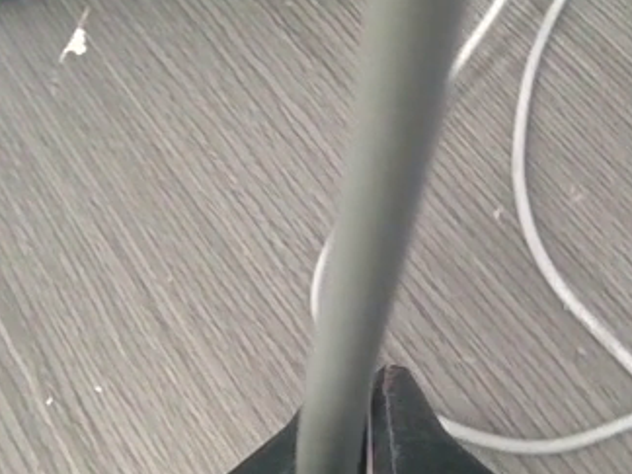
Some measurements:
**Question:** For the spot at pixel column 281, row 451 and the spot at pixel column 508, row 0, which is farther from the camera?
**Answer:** the spot at pixel column 508, row 0

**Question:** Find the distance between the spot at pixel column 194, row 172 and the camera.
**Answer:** ~11.0 inches

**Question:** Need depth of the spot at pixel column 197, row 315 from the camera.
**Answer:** ~10.2 inches

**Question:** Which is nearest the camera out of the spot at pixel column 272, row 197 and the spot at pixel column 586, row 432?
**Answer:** the spot at pixel column 586, row 432

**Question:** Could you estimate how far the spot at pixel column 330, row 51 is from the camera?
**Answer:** ~11.2 inches

